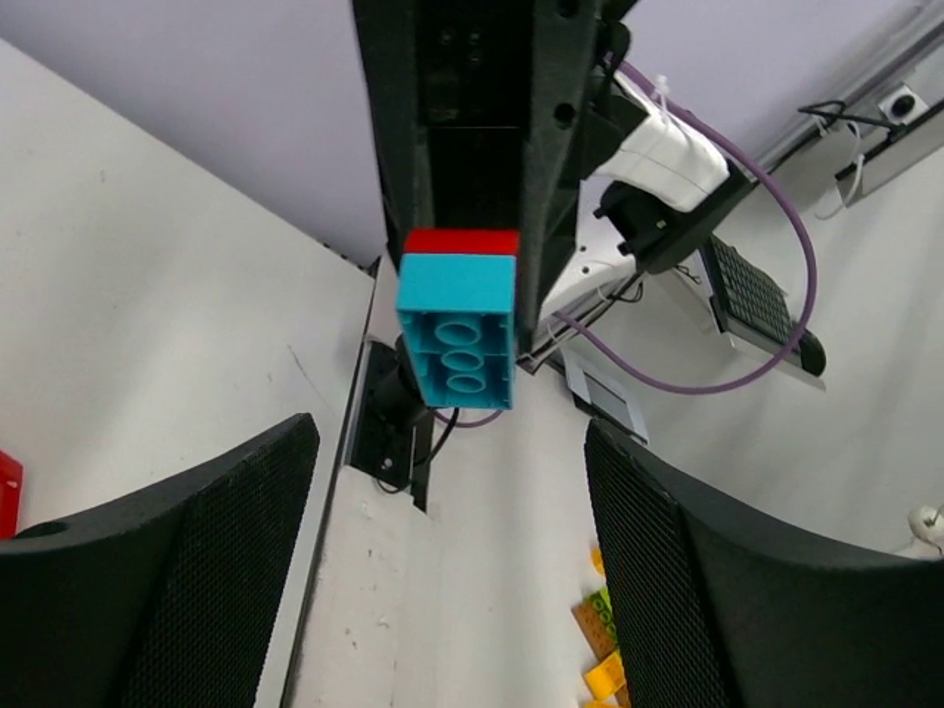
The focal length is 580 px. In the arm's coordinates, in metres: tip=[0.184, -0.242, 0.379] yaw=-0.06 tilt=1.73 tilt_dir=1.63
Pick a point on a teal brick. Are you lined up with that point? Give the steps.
Teal brick: at (459, 334)
Where the gripper would land if it went straight down: below the picture
Offset right in the picture ≈ -0.003 m
Offset up in the picture ≈ 0.031 m
Picture right, in the arm's axes = (cos(yaw), sin(yaw)) = (cos(-0.06), sin(-0.06)) = (0.998, -0.060)
Picture up, in the arm's axes = (-sin(yaw), cos(yaw)) = (0.060, 0.998)
Move = offset right · picture right + offset up · picture up = -0.003 · (0.998, -0.060) + 0.031 · (0.060, 0.998) = (-0.001, 0.031) m
New position = tip + move = (0.184, -0.242) + (-0.001, 0.031) = (0.183, -0.211) m
Length of the move = √((-0.001)² + 0.031²) = 0.031 m
Lined up (within 0.02 m)? 0.031 ≥ 0.02, so no
